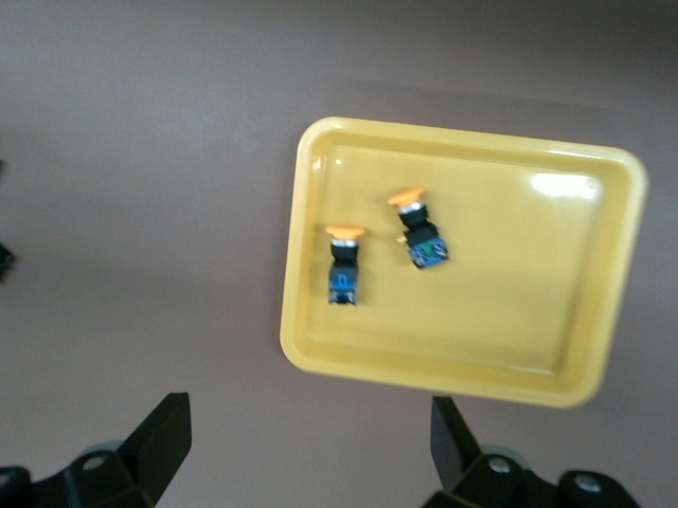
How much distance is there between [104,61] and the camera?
1.432 ft

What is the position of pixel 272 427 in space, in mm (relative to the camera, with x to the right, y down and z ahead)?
(-82, 203, 484)

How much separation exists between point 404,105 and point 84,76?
13.64 inches

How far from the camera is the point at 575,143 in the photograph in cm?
40.7

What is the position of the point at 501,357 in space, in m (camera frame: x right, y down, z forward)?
(0.175, 0.112, 0.448)

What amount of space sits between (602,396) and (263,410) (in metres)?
0.380

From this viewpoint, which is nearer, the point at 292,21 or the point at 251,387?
the point at 292,21

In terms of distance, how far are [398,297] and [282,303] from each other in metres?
0.130

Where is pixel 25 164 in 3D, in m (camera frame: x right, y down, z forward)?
(-0.360, -0.104, 0.462)

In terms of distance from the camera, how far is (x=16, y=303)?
49.0cm

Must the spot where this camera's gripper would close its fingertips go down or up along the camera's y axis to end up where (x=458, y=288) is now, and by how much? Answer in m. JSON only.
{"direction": "up", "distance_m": 0.025}

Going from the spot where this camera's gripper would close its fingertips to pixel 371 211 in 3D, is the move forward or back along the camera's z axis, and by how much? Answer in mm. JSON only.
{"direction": "forward", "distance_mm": 272}

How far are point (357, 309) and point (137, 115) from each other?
0.320m

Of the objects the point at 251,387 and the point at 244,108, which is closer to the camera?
the point at 244,108

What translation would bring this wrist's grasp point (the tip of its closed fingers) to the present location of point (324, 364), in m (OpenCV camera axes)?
(-0.007, 0.057, 0.275)

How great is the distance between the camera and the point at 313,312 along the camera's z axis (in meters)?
0.458

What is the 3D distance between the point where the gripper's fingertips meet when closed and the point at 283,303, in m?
0.271

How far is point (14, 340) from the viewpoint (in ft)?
1.634

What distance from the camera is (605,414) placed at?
445mm

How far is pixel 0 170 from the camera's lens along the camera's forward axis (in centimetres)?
46.6

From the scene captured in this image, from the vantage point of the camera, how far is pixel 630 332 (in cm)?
43.0

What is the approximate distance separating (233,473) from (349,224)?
0.336 metres

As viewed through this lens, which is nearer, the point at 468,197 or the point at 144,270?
the point at 468,197

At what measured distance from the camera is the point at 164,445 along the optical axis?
12.7cm

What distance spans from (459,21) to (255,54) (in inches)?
8.13
